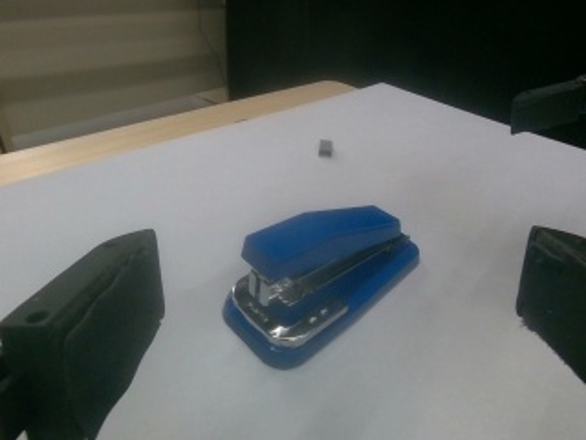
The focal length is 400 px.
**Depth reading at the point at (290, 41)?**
125.9 cm

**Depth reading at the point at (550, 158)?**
43.8 cm

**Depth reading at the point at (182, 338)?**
20.9 cm

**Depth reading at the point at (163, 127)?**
46.8 cm

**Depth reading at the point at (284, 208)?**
31.5 cm

